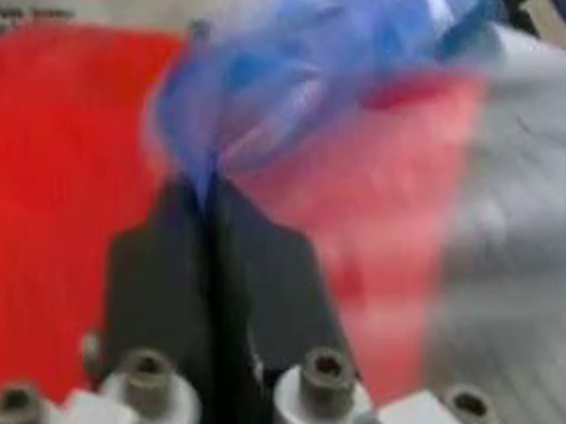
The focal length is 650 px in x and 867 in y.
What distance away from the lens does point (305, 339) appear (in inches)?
3.88

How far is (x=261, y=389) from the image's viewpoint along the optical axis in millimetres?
91

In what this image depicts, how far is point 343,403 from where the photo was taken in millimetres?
88

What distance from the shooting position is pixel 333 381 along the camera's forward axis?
0.291 feet

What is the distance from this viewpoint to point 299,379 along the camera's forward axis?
0.302 feet

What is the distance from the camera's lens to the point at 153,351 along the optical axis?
3.65 inches
